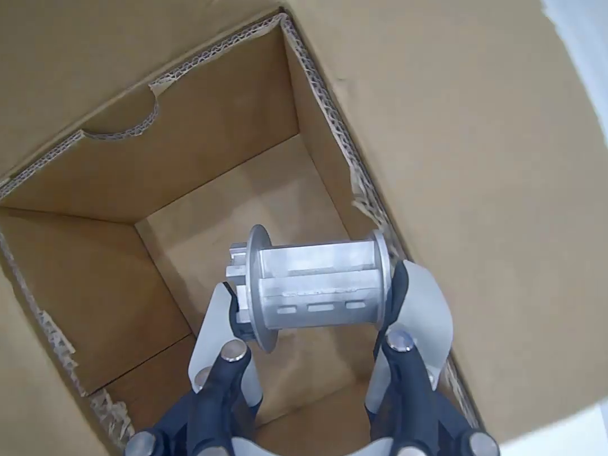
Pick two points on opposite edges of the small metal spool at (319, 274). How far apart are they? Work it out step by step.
Physical size ≈ 6.2 cm
Edges: (236, 295), (390, 257)
Apparent size = √((390 − 236)² + (295 − 257)²) = 159 px
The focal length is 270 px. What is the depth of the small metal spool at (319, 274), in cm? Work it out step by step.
Depth = focal length × physical size ÷ apparent size = 270 × 6.2 ÷ 159 = 10.5 cm
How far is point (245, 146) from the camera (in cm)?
26.6
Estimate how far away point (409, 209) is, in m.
0.156
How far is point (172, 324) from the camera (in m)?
0.289
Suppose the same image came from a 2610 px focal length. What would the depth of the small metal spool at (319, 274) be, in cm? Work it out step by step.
Depth = focal length × physical size ÷ apparent size = 2610 × 6.2 ÷ 159 = 101.8 cm
